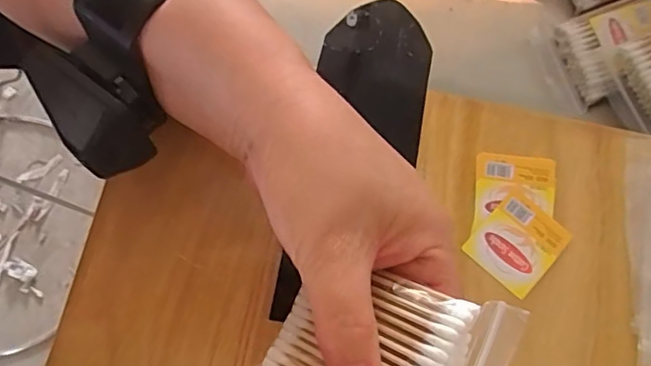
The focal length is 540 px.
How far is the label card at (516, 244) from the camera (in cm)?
27.6
